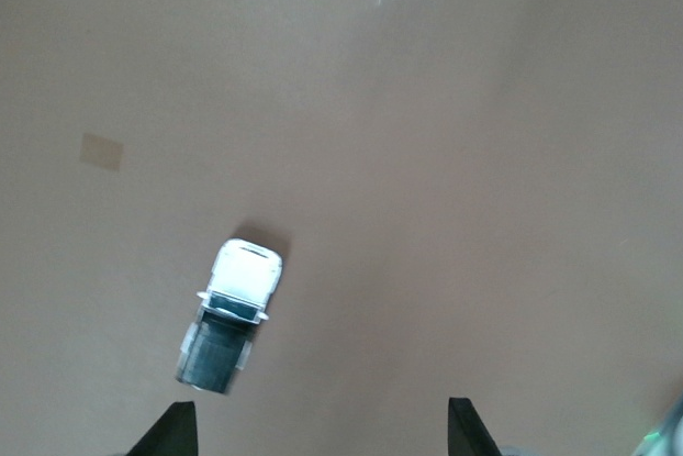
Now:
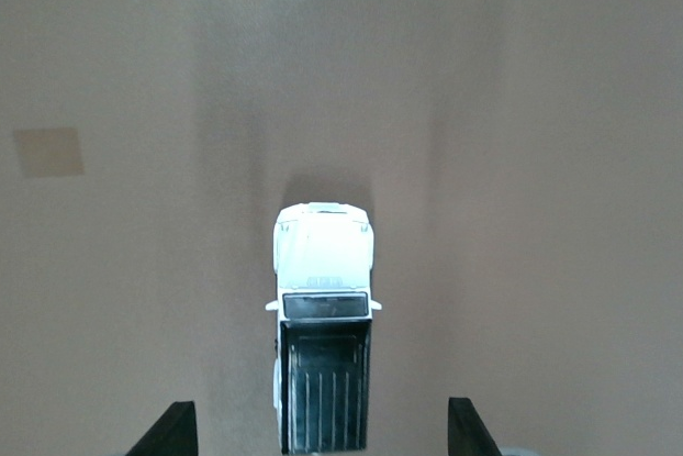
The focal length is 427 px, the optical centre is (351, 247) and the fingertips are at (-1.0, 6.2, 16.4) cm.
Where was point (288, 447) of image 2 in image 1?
[182, 378]
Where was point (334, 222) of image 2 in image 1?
[257, 260]
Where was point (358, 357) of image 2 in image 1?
[241, 342]
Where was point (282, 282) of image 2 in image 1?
[213, 284]
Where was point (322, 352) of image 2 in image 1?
[221, 333]
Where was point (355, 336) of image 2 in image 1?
[243, 330]
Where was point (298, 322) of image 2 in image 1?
[214, 311]
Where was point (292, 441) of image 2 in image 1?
[186, 376]
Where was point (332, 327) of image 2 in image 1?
[232, 321]
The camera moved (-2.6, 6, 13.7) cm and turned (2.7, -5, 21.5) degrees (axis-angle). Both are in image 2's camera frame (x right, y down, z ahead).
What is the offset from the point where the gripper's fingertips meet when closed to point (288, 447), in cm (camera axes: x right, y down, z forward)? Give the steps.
Same point in image 1: (182, 378)
Lens distortion: small
Corrected for the turn = (182, 378) rotated by (-2.7, 5, -21.5) degrees = (283, 442)
Shift in x = 283 - 288 = -5 px, too small to triangulate
Estimated depth ≈ 20.8 cm
Right of the camera = (x - centre x) × depth / focal length = (288 - 351) × 20.8 / 427 = -3.1 cm
Down from the camera = (y - centre y) × depth / focal length = (447 - 247) × 20.8 / 427 = 9.7 cm
Offset = (right, down, depth) - fingertips = (-3.1, 9.7, 20.8) - (-1.0, 6.2, 16.4) = (-2.1, 3.5, 4.4) cm
Between the fingers? no
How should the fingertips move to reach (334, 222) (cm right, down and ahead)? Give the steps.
Same point in image 1: (257, 260)
Lens distortion: small
Corrected for the turn = (257, 260) rotated by (-2.7, 5, -21.5) degrees = (309, 306)
Shift in y = 306 - 222 = 84 px
Pixels from centre = 306 - 247 = 59 px
Depth = (focal length × move down - pixels from centre × move ahead) / shift = (427 × 6 - 59 × 13.7) / 84 = (2562 - 808.3) / 84 = 1753.7 / 84 = 20.9 cm
Right of the camera = (x - centre x) × depth / focal length = (334 - 351) × 20.9 / 427 = -0.8 cm
Down from the camera = (y - centre y) × depth / focal length = (222 - 247) × 20.9 / 427 = -1.2 cm
Offset = (right, down, depth) - fingertips = (-0.8, -1.2, 20.9) - (-1.0, 6.2, 16.4) = (0.2, -7.4, 4.5) cm
Between the fingers? no
